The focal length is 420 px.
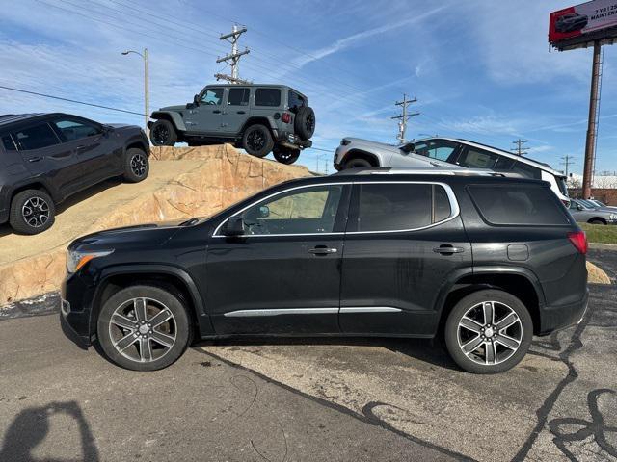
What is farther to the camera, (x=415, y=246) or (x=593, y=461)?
(x=415, y=246)

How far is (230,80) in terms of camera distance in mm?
36719

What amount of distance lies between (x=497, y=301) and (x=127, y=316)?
10.6ft

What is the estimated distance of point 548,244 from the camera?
11.9ft

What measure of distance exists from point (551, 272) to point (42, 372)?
14.8 feet

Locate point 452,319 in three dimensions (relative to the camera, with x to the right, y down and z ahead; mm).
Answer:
(1248, 764, 3678)

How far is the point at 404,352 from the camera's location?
418 centimetres

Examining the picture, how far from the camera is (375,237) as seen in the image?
3656 millimetres

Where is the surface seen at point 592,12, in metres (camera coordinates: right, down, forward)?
(23.51, -18.16, 35.19)

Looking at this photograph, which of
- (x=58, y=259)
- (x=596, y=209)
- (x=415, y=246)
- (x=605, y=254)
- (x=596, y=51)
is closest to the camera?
(x=415, y=246)

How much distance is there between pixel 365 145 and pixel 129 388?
702 centimetres

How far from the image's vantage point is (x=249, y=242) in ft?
12.1

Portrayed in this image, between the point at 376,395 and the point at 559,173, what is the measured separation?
24.5ft

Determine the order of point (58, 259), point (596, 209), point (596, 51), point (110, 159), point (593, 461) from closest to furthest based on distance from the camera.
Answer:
point (593, 461)
point (58, 259)
point (110, 159)
point (596, 209)
point (596, 51)

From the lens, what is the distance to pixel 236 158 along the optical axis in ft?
37.2

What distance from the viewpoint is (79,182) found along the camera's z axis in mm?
7816

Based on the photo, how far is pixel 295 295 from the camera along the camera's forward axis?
3.63 m

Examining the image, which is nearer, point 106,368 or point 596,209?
point 106,368

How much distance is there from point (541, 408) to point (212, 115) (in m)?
10.7

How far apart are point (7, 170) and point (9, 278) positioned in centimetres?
171

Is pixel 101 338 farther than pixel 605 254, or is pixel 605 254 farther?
pixel 605 254

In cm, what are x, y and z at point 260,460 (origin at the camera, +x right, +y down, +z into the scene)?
(-29, 138, 255)

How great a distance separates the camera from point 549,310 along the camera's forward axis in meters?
3.65
